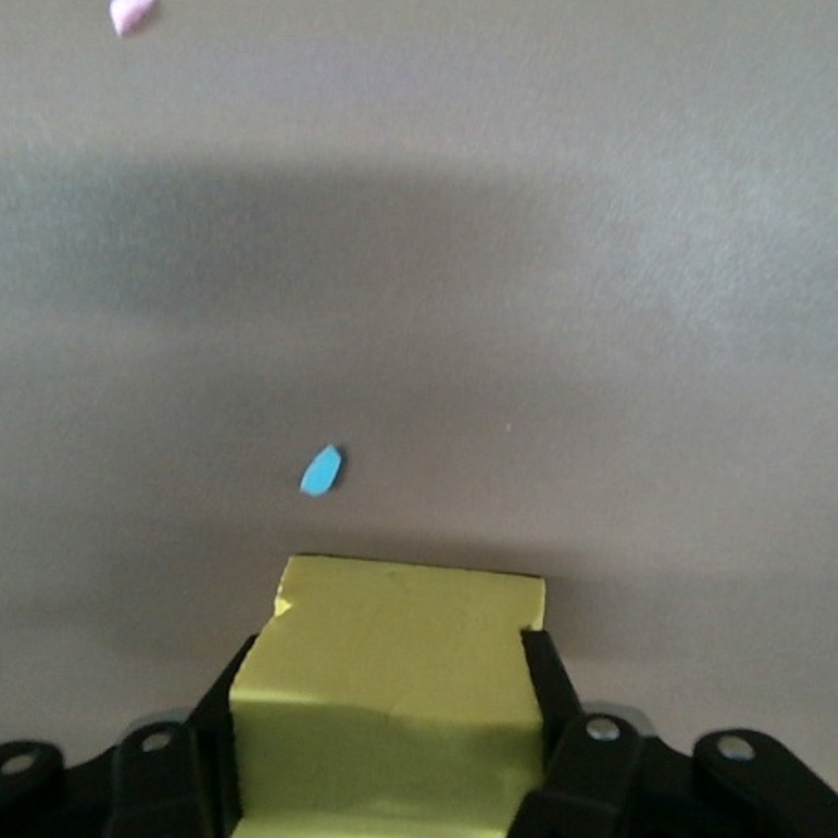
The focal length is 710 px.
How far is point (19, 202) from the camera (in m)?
0.162
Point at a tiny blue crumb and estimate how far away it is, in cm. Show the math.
Location: (321, 475)
Opposite edges: (311, 496), (335, 449)
Apparent span = sqrt((335 - 311)^2 + (496 - 449)^2) = 53 px
Real span: about 1.3 cm
Distance = focal length * real span / apparent span = 710 * 1.3 / 53 = 17.4 cm
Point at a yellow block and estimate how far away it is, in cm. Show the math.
Location: (382, 699)
Opposite edges: (230, 695), (534, 702)
Apparent span = sqrt((534 - 230)^2 + (702 - 695)^2) = 304 px
Real span: about 5.3 cm
Distance = focal length * real span / apparent span = 710 * 5.3 / 304 = 12.4 cm
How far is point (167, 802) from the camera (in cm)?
9.0
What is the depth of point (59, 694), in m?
0.188
